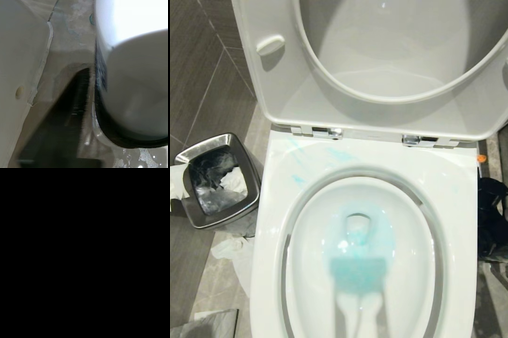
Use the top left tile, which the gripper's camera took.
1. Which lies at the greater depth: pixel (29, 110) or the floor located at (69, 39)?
The floor located at (69, 39)
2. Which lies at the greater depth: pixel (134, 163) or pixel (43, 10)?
Pixel (43, 10)
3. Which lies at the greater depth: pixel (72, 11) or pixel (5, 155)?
Pixel (72, 11)
